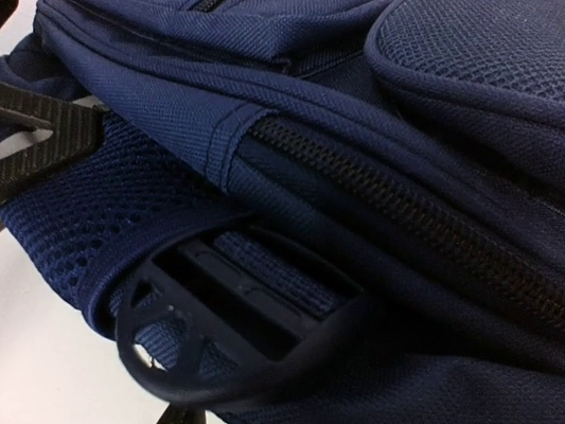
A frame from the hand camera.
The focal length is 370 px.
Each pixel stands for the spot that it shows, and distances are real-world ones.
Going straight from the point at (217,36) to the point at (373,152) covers 5.2 centimetres.
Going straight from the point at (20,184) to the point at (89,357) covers 17.6 centimetres.
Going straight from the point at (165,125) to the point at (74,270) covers 3.8 centimetres.
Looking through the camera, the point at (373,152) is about 6.3 centimetres away.
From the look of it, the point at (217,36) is 8.5 centimetres from the camera.
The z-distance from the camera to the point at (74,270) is 6.9 centimetres.
